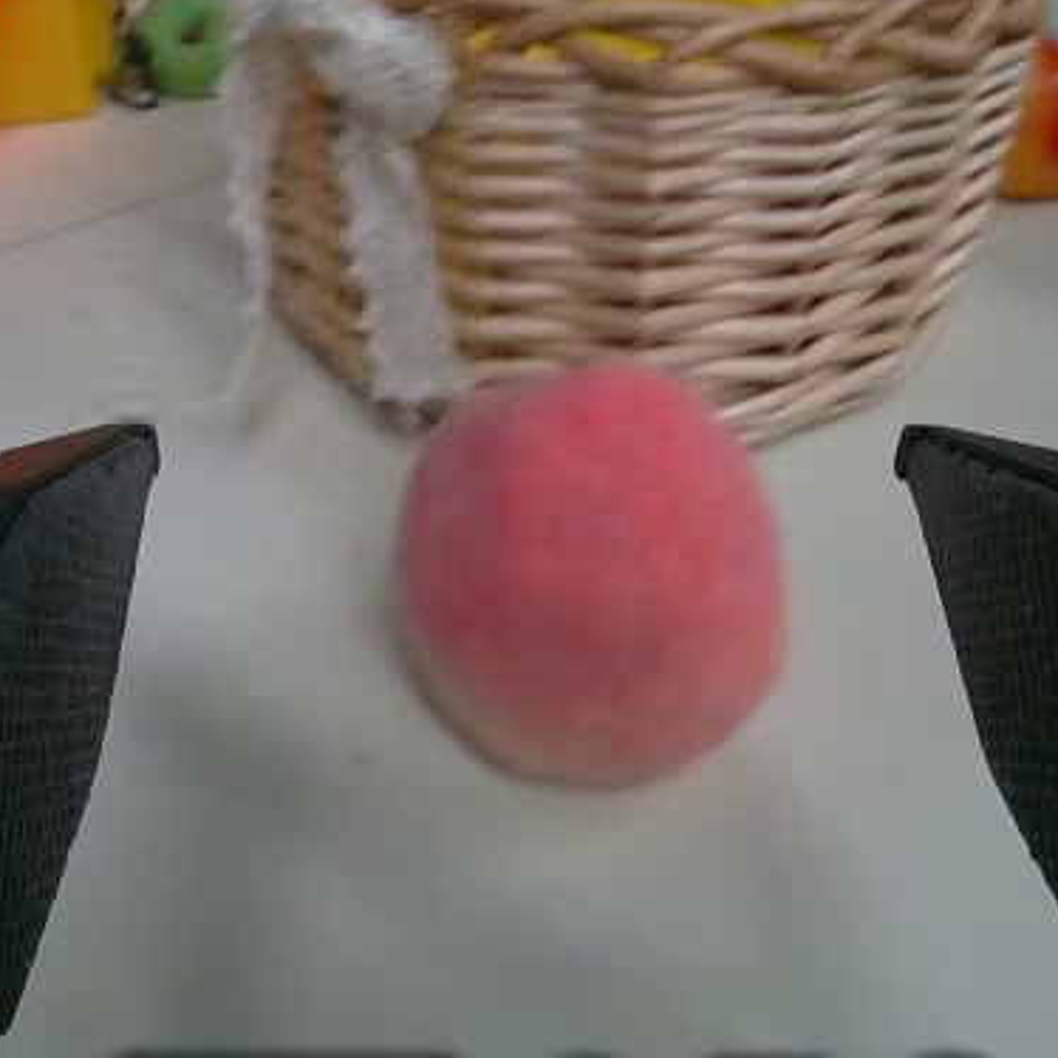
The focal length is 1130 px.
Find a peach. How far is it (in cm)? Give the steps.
Pixel: (592, 570)
Opposite edges: (545, 379), (631, 786)
Span in the image = √((631 − 545)² + (786 − 379)²) = 416 px
True span ≈ 6.5 cm
Distance = focal length × true span / span in the image = 1130 × 6.5 / 416 = 17.7 cm
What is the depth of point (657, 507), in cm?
16.2
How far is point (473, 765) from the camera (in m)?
0.19
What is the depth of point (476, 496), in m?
0.17
